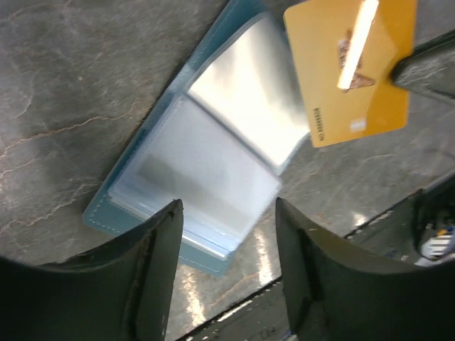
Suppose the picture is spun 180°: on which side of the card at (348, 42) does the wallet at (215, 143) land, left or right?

right

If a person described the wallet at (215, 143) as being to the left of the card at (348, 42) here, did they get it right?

yes

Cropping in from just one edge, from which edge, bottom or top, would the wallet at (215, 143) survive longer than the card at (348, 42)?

top

